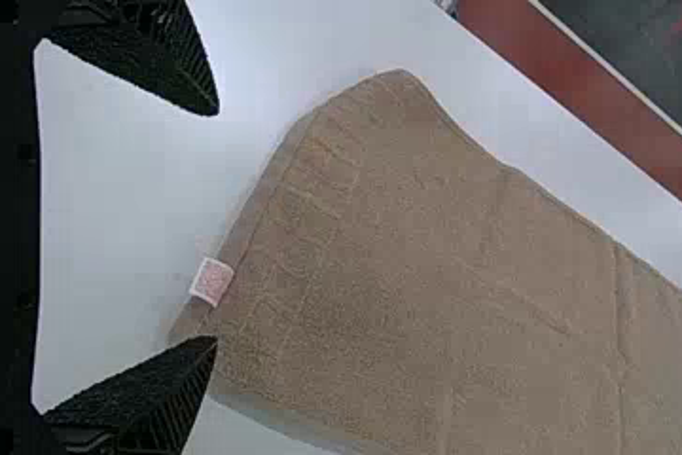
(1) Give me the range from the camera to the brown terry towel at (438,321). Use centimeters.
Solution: Approximately 34.7 cm.
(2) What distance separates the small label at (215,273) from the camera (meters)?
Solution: It's roughly 0.276 m from the lens.
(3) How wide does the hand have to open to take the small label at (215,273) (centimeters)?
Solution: The small label at (215,273): about 2.1 cm.
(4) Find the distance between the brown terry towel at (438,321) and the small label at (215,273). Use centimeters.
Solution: About 18.2 cm apart.
